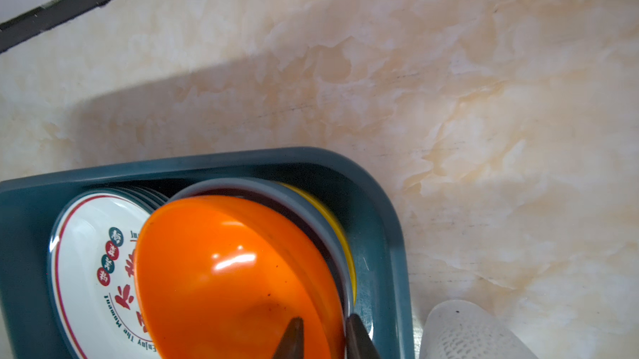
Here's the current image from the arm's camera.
Compared with the jaws, the orange bowl near (220, 284) is further to the left in the image.
In image terms, the vertical direction the orange bowl near (220, 284) must move to reach the frosted cup is down.
In image terms, to be aligned with the gripper, the frosted cup must travel to the left.
